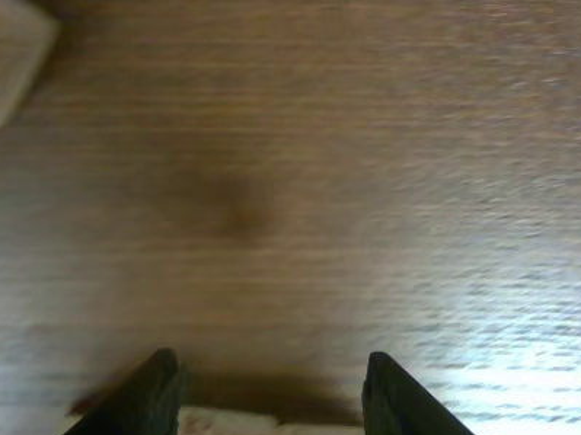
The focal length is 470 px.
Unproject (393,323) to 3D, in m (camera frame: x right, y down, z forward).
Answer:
(0.029, 0.030, 0.135)

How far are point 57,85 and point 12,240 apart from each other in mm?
44

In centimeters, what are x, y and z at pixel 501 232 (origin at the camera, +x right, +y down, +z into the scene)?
(5.7, 0.4, 13.0)

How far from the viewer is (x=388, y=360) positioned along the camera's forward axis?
89mm

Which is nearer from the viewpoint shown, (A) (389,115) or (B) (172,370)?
(B) (172,370)

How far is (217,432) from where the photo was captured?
13.5 cm

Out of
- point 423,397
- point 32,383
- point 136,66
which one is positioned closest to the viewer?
point 423,397

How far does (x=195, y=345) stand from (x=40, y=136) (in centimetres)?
7.0

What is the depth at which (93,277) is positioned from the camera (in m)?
0.127

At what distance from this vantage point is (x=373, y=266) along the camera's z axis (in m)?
0.131

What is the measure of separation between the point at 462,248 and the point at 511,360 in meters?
0.038

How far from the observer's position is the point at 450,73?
11.9 centimetres

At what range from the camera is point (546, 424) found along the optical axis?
14.6cm

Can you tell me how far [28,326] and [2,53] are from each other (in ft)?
0.248

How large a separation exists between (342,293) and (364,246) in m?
0.015

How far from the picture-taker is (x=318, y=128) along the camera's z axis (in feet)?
0.395

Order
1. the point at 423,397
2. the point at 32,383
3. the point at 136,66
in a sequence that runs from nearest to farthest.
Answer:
the point at 423,397 < the point at 136,66 < the point at 32,383

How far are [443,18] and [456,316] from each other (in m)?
0.080

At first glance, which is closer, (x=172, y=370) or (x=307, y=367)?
(x=172, y=370)

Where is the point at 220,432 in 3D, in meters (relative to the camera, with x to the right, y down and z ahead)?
(-0.020, 0.061, 0.135)

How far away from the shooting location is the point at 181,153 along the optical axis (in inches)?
4.73

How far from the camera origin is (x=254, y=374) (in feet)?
0.450

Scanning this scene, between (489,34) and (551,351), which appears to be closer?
(489,34)
